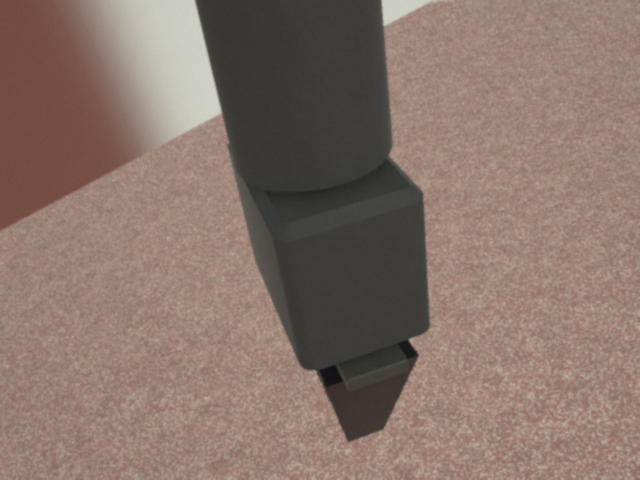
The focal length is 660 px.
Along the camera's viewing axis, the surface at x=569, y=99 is 3.006 m out.
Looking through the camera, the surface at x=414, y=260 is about 0.209 m away.
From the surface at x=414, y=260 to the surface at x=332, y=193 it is 0.034 m.
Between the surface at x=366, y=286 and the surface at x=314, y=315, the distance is 0.019 m.
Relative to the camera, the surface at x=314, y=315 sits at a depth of 0.208 m.
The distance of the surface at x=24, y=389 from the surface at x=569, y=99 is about 2.540 m.
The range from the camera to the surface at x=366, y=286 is 0.208 m.
